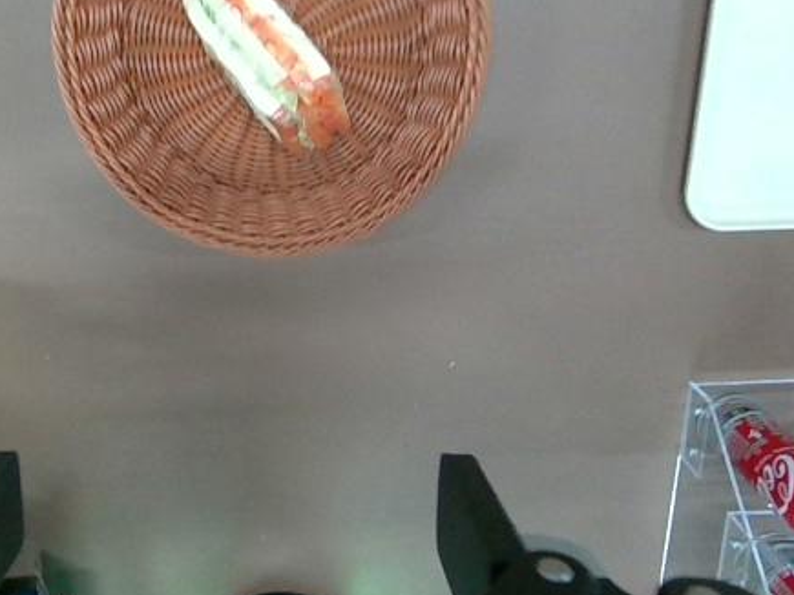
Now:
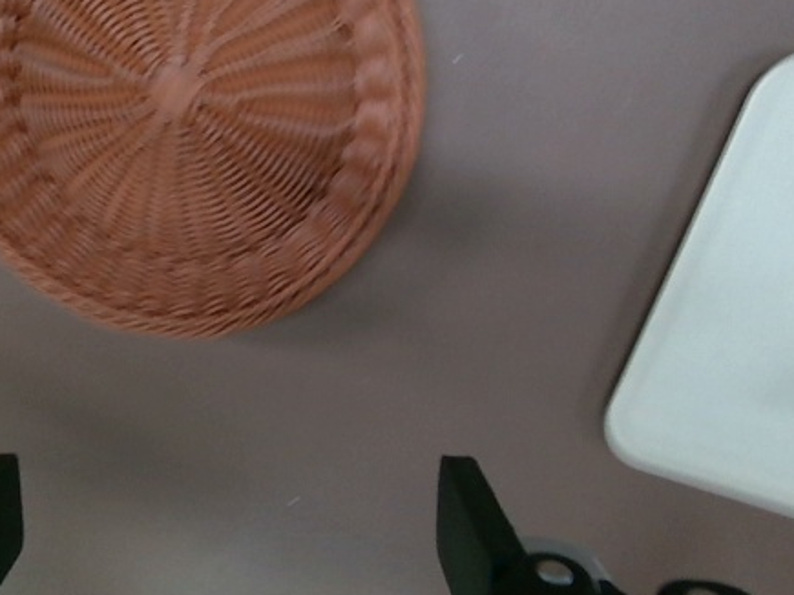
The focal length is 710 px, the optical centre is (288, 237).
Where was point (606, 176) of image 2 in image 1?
[633, 7]
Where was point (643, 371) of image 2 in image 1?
[705, 154]
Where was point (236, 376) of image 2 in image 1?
[378, 274]
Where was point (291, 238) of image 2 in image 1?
[399, 138]
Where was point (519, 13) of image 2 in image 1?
out of view
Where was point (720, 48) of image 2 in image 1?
out of view
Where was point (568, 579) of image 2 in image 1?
on the gripper
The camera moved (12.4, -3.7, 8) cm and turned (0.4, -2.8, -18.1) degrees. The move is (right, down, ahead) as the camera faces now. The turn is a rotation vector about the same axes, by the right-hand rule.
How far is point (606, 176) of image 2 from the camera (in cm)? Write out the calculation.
Match in image 1: (633, 7)
Lens distortion: small
With the camera's turn undone = (633, 7) rotated by (-0.4, 2.8, 18.1) degrees = (732, 133)
Disparity in x = 732 - 606 = 126 px
Pixels from centre = 732 - 288 = 444 px
Depth = (focal length * move right - pixels from centre * move ahead) / disparity = (710 * 12.4 - 444 * 8) / 126 = (8804 - 3552) / 126 = 5252 / 126 = 41.7 cm
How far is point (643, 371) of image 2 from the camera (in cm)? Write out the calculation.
Match in image 1: (705, 154)
Lens distortion: small
With the camera's turn undone = (705, 154) rotated by (-0.4, 2.8, 18.1) degrees = (757, 300)
Disparity in x = 757 - 643 = 114 px
Pixels from centre = 757 - 288 = 469 px
Depth = (focal length * move right - pixels from centre * move ahead) / disparity = (710 * 12.4 - 469 * 8) / 114 = (8804 - 3752) / 114 = 5052 / 114 = 44.3 cm
